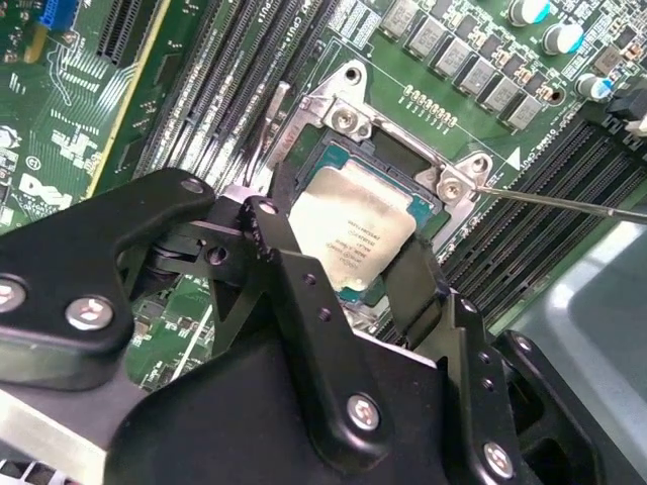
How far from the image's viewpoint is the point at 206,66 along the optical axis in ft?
0.426

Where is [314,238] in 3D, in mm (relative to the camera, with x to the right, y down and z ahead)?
(-3, -1, 147)

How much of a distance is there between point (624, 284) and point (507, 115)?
79mm

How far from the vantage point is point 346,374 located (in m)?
0.067

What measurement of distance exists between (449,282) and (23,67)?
0.175 meters

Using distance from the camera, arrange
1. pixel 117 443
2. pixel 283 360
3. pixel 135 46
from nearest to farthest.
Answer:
1. pixel 117 443
2. pixel 283 360
3. pixel 135 46

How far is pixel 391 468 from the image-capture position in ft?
0.209

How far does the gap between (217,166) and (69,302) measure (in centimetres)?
9.4

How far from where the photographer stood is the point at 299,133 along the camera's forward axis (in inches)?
5.54

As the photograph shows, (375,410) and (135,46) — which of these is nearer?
(375,410)

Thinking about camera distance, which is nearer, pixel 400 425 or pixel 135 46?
pixel 400 425

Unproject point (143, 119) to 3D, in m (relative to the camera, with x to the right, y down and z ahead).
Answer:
(-0.055, -0.037, 0.122)

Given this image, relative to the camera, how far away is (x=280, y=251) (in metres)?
0.091

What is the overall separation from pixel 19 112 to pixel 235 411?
0.461 ft

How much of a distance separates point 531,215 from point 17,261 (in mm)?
159

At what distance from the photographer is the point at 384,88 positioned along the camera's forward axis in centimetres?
13.4

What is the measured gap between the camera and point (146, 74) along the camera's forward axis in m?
0.105

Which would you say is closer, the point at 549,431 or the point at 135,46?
the point at 549,431

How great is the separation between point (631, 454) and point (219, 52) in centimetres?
17.8

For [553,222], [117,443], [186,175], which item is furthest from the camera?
[553,222]

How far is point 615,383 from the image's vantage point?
0.437 feet

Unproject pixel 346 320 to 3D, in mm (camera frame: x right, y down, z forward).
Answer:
(5, 16, 80)

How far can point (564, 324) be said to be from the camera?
0.161 m
